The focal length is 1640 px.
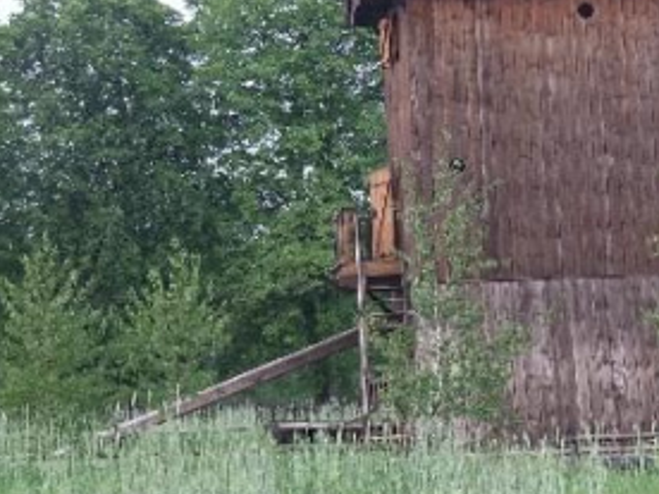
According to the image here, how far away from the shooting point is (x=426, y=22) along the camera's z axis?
2590 centimetres

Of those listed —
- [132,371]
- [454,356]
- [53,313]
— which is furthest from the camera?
[132,371]

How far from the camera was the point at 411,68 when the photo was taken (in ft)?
85.3

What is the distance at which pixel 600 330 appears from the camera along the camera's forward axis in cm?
2516

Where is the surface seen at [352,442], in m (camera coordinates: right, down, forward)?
(0.32, 2.75, 23.18)

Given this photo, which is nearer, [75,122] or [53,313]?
[53,313]

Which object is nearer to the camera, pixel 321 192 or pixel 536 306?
pixel 536 306

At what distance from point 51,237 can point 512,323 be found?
17.2 m

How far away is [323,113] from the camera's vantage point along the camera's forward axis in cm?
3959

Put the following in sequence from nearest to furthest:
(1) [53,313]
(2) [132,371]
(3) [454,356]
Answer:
(3) [454,356], (1) [53,313], (2) [132,371]

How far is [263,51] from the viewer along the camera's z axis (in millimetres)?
39867

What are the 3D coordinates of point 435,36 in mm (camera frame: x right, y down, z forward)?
(1676, -3322, 25825)

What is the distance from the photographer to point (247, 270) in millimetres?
38843

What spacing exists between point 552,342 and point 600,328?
30.5 inches

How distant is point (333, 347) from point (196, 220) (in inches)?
405

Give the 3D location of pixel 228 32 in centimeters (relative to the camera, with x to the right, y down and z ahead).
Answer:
(-244, -520, 3990)

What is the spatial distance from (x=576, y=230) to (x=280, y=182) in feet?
48.8

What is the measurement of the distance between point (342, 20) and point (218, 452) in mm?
21298

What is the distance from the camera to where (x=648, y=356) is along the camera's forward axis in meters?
25.2

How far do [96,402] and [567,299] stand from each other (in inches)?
384

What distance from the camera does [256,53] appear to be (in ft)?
131

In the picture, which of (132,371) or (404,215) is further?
(132,371)

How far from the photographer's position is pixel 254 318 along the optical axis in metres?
39.0
